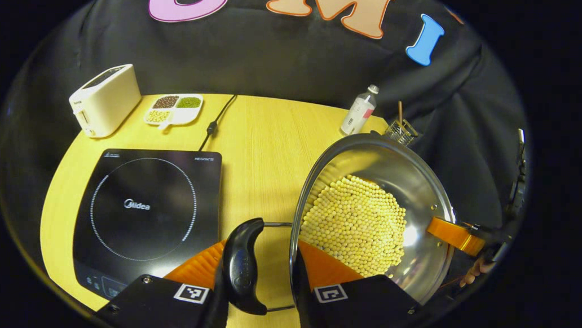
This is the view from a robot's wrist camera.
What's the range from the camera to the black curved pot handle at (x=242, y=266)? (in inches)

3.5 in.

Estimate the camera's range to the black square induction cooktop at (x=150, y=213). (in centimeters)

19.6 cm.

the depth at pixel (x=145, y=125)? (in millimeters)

349 mm.

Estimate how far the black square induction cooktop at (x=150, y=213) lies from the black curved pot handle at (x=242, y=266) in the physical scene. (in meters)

0.207 m.

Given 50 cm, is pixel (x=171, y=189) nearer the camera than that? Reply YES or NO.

YES.

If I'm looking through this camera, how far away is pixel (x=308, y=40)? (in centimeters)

39.2 cm.

